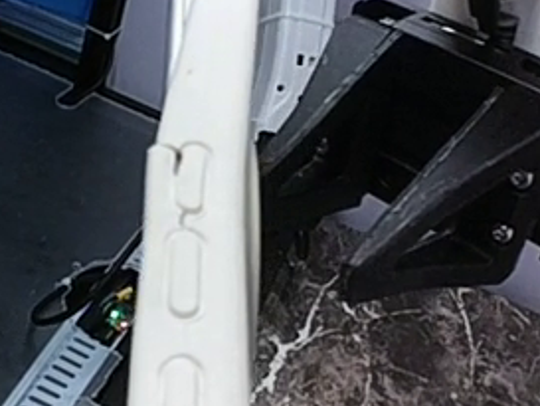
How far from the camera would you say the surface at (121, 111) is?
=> roughly 76.5 cm
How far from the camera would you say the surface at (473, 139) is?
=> roughly 18.0 cm
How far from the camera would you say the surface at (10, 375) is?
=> roughly 44.0 cm
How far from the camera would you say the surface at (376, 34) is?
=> roughly 21.0 cm
